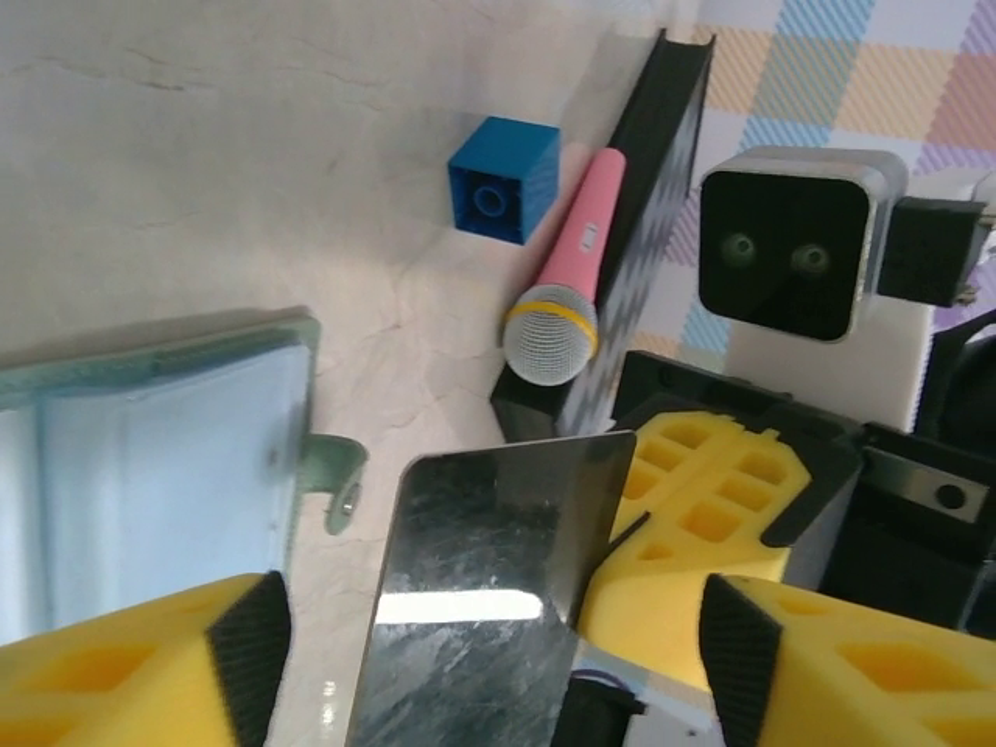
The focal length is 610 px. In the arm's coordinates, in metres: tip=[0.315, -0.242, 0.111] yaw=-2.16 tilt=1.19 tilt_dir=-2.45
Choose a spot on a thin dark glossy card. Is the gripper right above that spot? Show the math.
Thin dark glossy card: at (490, 592)
Where the gripper would land: (82, 443)
Error right in the picture ≈ 0.003 m
Error up in the picture ≈ -0.003 m
Picture right, in the arm's axes = (cos(yaw), sin(yaw)) = (cos(-2.16), sin(-2.16)) = (-0.556, -0.831)
Picture up, in the arm's axes = (-sin(yaw), cos(yaw)) = (0.831, -0.556)
Move = error right · picture right + error up · picture up = 0.003 · (-0.556, -0.831) + (-0.003) · (0.831, -0.556) = (-0.004, -0.001) m
Target = tip + move = (0.315, -0.242) + (-0.004, -0.001) = (0.311, -0.243) m
Length of the move = √((-0.004)² + (-0.001)²) = 0.004 m
Lined up (within 0.02 m)? 0.004 < 0.02, so yes
